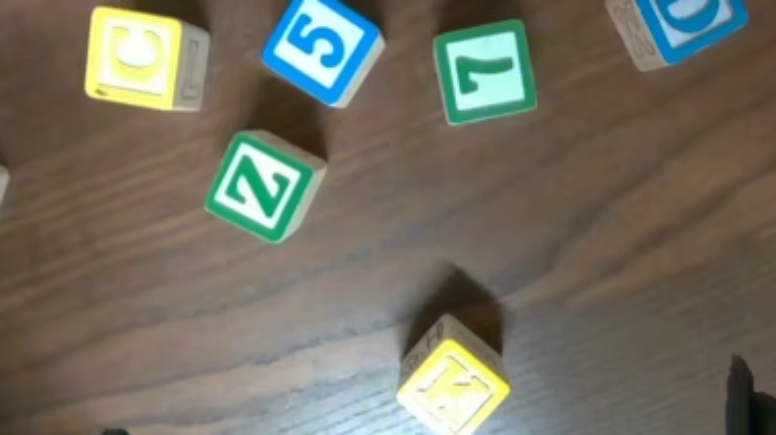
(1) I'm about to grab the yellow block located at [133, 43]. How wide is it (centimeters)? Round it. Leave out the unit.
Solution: 3
